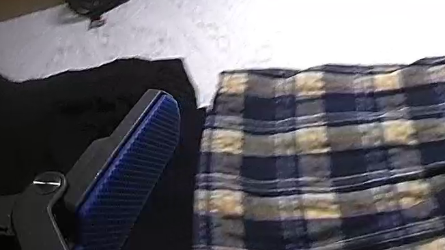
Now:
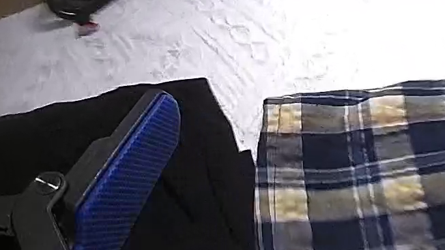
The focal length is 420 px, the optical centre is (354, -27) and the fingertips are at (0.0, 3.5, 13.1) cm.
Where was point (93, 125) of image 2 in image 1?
[95, 101]
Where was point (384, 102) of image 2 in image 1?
[308, 77]
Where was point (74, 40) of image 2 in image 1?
[86, 31]
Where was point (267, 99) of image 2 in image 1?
[223, 72]
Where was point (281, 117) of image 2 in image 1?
[230, 83]
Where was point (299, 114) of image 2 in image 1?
[244, 81]
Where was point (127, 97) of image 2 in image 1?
[123, 72]
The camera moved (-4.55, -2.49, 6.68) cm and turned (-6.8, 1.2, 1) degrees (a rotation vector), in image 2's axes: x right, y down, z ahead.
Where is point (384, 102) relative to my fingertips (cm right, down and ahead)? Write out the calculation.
In image 1: (308, 77)
Lens distortion: small
Without the rotation = (308, 77) rotated by (6.8, -1.2, -1) degrees = (302, 26)
Disparity in x = 302 - 384 = -82 px
Pixels from centre = 302 - 354 = -52 px
Depth = (focal length * move right - pixels from centre * move ahead) / disparity = (420 * (-4.55) - (-52) * 6.68) / (-82) = (-1911 - (-347.36)) / (-82) = -1563.64 / (-82) = 19.1 cm
Right of the camera ~ 1.4 cm
Down from the camera ~ 6.1 cm
From the fingertips = (right, down, depth) - fingertips = (1.4, 6.1, 19.1) - (0.0, 3.5, 13.1) = (1.4, 2.6, 6.0) cm
Between the fingers? no
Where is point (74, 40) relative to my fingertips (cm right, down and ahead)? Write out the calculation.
In image 1: (86, 31)
Lens distortion: noticeable, but triangulation still works here
Without the rotation = (86, 31) rotated by (6.8, -1.2, -1) degrees = (77, -14)
Disparity in y = -14 - 40 = -54 px
Pixels from centre = -14 - (-27) = 13 px
Depth = (focal length * move down - pixels from centre * move ahead) / disparity = (420 * (-2.49) - 13 * 6.68) / (-54) = (-1045.8 - 86.84) / (-54) = -1132.64 / (-54) = 21.0 cm
Right of the camera ~ -16.9 cm
Down from the camera ~ 4.1 cm
From the fingertips = (right, down, depth) - fingertips = (-16.9, 4.1, 21.0) - (0.0, 3.5, 13.1) = (-16.9, 0.6, 7.9) cm
Between the fingers? no
